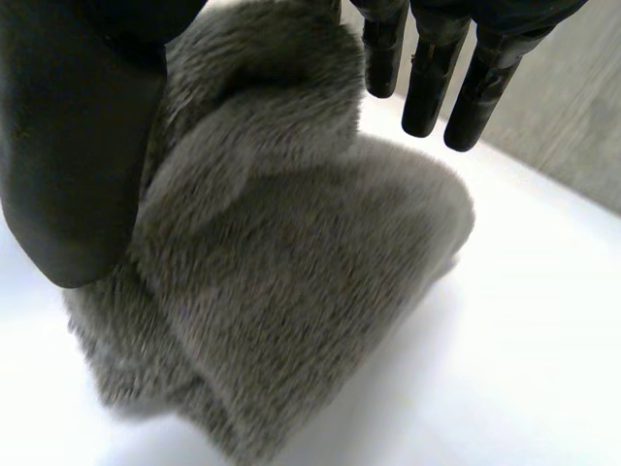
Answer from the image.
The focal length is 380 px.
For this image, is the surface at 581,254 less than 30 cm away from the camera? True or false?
false

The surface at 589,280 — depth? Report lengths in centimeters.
41.3

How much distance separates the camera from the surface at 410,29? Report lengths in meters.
0.703

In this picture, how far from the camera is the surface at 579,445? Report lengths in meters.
0.287

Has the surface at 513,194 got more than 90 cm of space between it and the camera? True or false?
false

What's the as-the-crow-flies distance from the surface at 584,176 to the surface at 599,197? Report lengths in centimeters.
3.6

